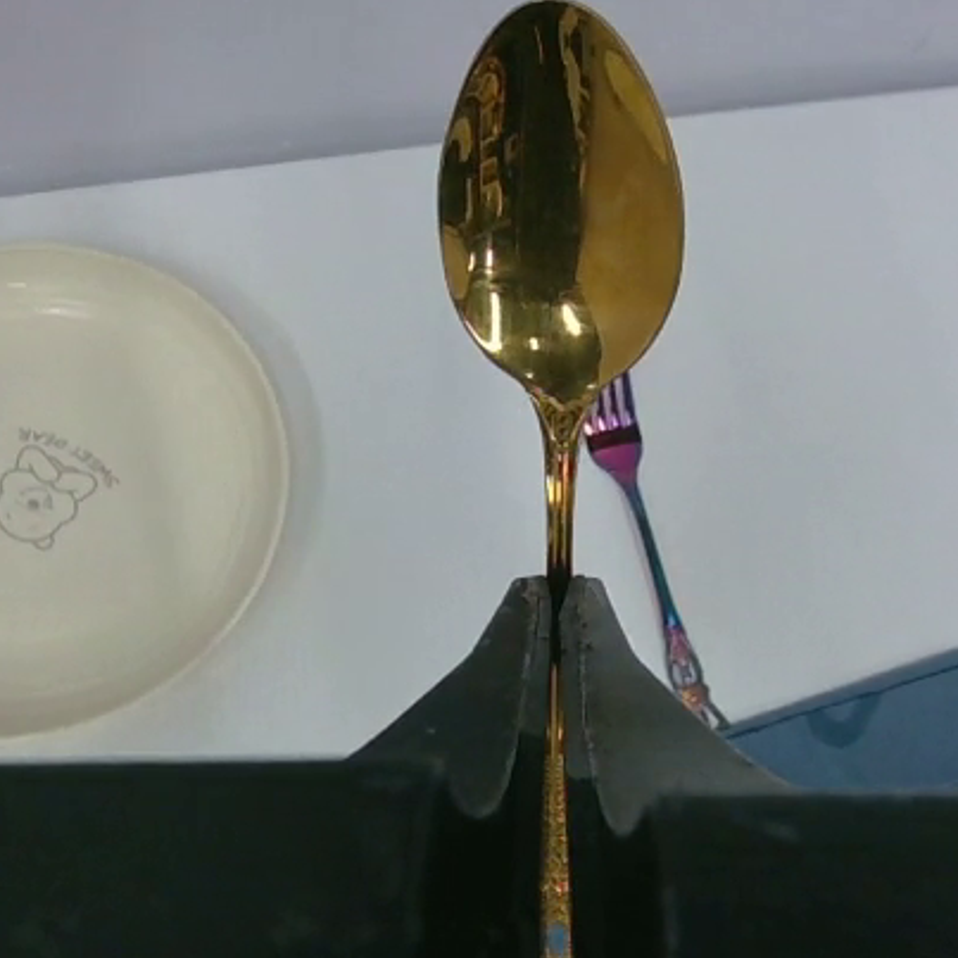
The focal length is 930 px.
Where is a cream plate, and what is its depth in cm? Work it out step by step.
Pixel: (17, 483)
Opposite edges: (33, 246), (33, 730)
Apparent size = 730 - 246 = 484 px
Real size: about 20.4 cm
Distance = focal length * real size / apparent size = 930 * 20.4 / 484 = 39.2 cm
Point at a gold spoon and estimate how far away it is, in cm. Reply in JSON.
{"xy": [559, 198], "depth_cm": 12.4}
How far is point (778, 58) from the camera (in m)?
0.469
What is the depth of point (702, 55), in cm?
45.1
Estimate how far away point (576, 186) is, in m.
0.123
